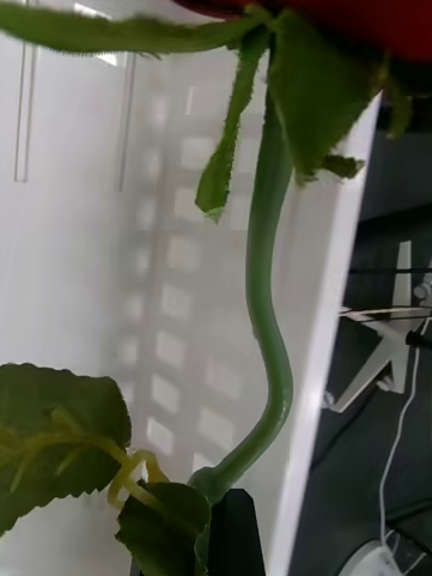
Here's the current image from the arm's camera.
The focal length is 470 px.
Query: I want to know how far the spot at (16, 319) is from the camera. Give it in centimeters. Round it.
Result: 21
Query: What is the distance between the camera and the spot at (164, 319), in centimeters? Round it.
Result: 25
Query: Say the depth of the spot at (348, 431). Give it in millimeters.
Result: 1990
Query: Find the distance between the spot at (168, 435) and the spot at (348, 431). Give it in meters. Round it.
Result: 1.90
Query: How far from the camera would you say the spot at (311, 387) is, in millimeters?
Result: 191
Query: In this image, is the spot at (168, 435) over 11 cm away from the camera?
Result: yes
